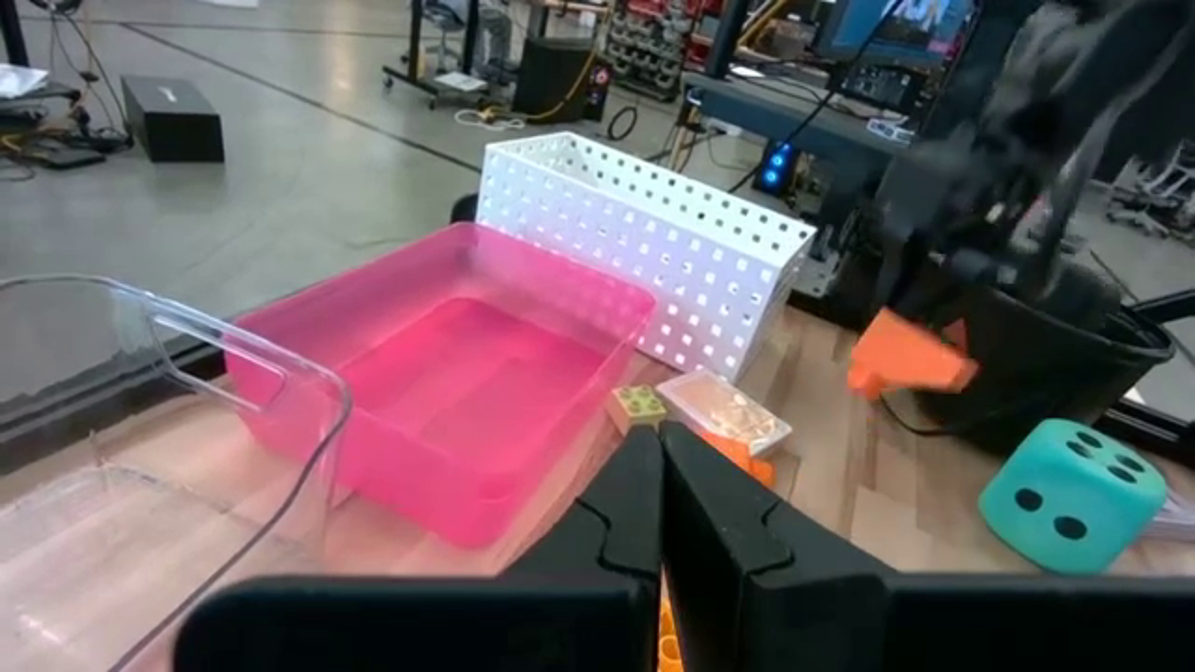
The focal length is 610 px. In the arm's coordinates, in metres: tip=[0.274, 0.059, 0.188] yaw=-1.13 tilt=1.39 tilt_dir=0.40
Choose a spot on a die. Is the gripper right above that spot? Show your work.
Die: at (1072, 497)
Spot straight below the gripper: below the image
Error right in the image ~ 0.346 m
Error up in the image ~ 0.207 m
Image right, in the arm's axes = (cos(yaw), sin(yaw)) = (cos(-1.13), sin(-1.13)) = (0.427, -0.904)
Image up, in the arm's axes = (-sin(yaw), cos(yaw)) = (0.904, 0.427)
Move = error right * image right + error up * image up = 0.346 * (0.427, -0.904) + 0.207 * (0.904, 0.427) = (0.335, -0.224) m
New position = tip + move = (0.274, 0.059) + (0.335, -0.224) = (0.609, -0.165) m
Distance to move = sqrt(0.335**2 + (-0.224)**2) = 0.403 m
Lined up (within 0.02 m)? 0.403 >= 0.02, so no
